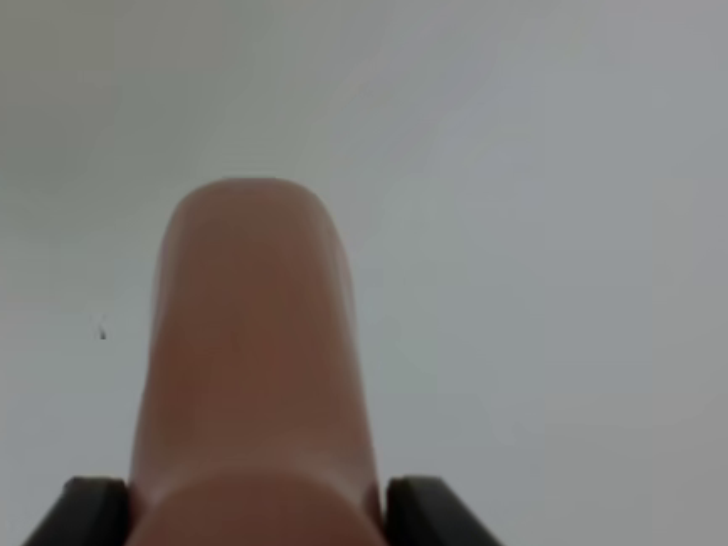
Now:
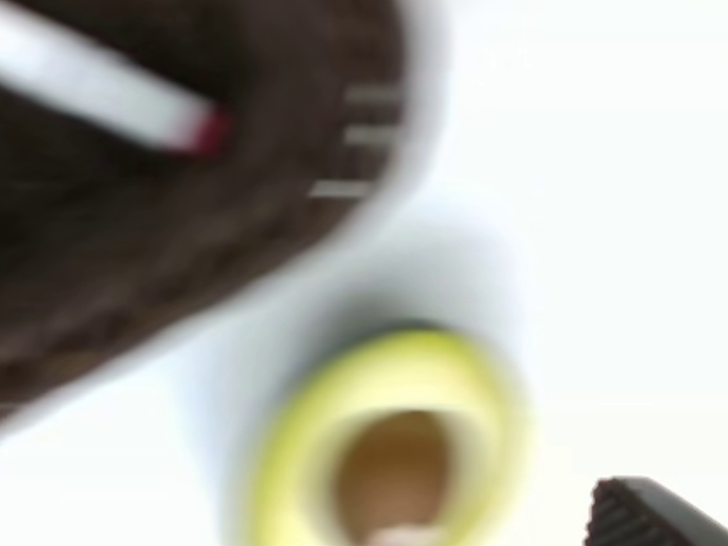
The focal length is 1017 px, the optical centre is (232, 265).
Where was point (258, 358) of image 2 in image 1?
out of view
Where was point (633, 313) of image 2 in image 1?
out of view
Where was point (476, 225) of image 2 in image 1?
out of view
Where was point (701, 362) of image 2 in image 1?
out of view
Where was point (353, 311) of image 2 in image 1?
out of view
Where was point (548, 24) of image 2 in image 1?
out of view
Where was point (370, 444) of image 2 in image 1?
out of view
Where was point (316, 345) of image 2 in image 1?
out of view
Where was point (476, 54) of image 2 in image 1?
out of view
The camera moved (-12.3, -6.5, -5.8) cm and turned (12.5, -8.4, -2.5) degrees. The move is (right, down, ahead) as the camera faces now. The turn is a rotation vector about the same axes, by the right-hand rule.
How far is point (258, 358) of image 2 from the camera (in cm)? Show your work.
In image 1: out of view, so can't triangulate
Depth: about 27.9 cm
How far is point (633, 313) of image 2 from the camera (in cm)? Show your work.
In image 1: out of view, so can't triangulate
Depth: about 27.1 cm
